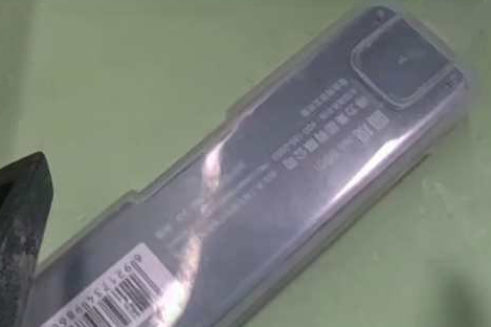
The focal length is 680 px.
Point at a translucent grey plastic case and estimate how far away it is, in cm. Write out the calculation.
Pixel: (172, 270)
Endpoints: (164, 173), (273, 291)
Span in the image = √((273 − 164)² + (291 − 173)²) = 161 px
Physical span ≈ 3.4 cm
Distance from the camera = focal length × physical span / span in the image = 680 × 3.4 / 161 = 14.4 cm
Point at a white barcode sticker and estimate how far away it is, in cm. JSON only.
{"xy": [111, 307], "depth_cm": 13.6}
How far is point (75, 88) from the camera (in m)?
0.169
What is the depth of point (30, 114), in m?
0.167
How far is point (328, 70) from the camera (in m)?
0.154
